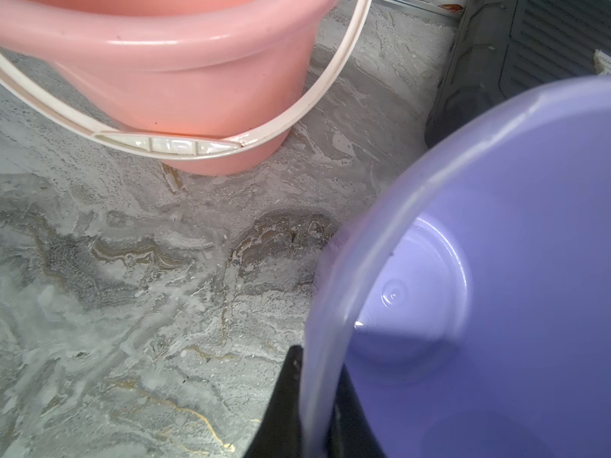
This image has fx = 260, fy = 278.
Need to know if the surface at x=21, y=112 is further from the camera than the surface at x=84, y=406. yes
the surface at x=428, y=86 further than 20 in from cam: no
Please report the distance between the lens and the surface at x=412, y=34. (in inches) around 13.0 in
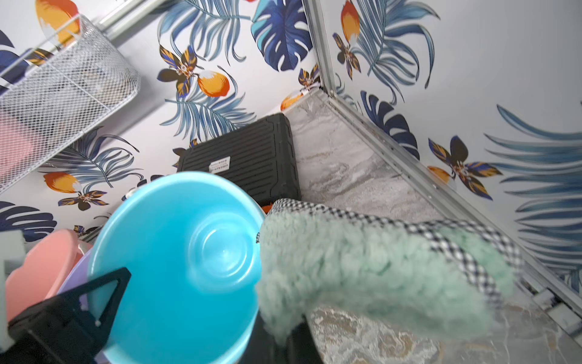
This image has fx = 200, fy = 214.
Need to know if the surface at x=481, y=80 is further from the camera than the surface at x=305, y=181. no
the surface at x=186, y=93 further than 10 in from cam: yes
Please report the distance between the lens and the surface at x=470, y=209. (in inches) around 14.3 in
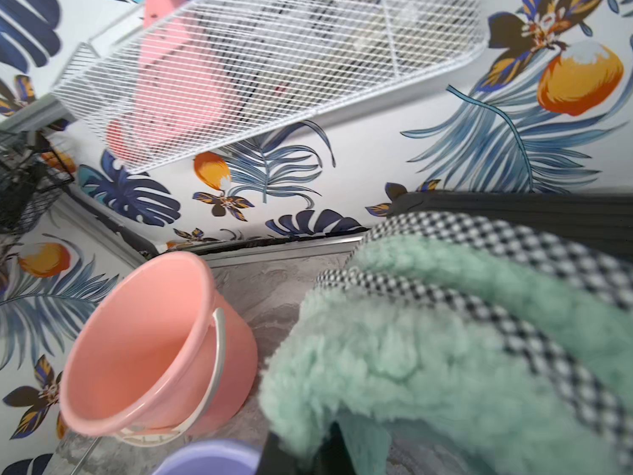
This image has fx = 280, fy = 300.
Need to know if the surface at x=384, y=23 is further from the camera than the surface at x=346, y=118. no
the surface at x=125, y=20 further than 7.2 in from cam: yes
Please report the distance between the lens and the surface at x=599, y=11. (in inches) around 11.2 in
